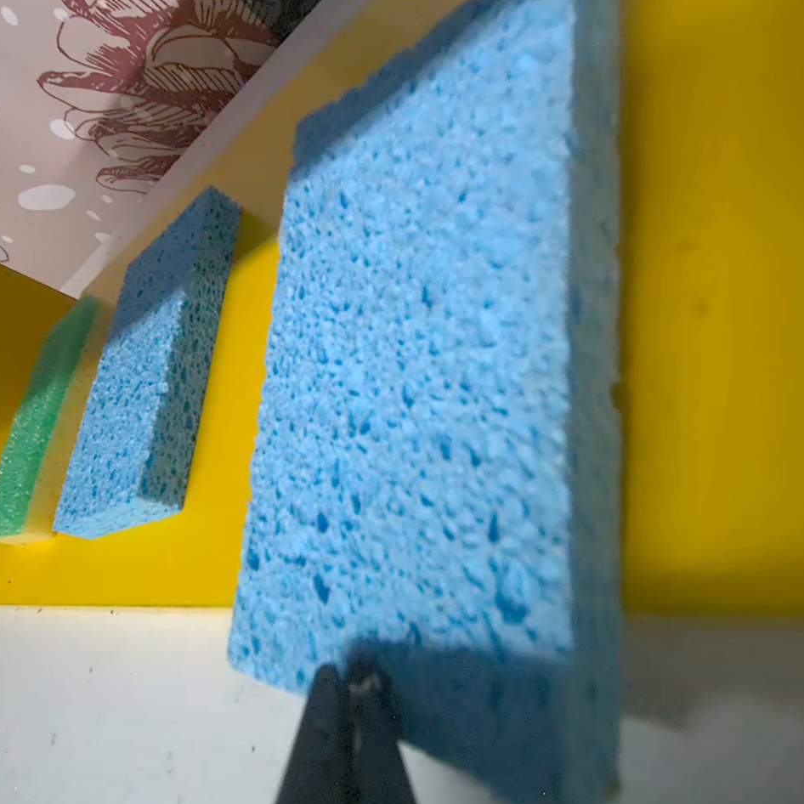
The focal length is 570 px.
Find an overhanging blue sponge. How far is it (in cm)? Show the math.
Pixel: (433, 392)
Edges: (423, 39), (426, 753)
Apparent span = sqrt((426 - 423)^2 + (753 - 39)^2) = 714 px
True span ≈ 12.2 cm
Depth = focal length * true span / apparent span = 570 * 12.2 / 714 = 9.7 cm
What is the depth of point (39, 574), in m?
0.263
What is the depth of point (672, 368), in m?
0.083
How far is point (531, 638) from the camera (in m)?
0.071
